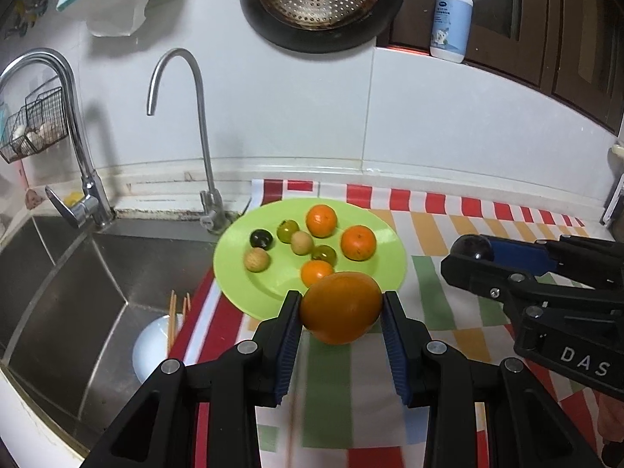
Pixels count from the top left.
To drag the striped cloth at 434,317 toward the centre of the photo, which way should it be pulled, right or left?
left
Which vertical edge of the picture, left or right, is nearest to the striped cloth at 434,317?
right
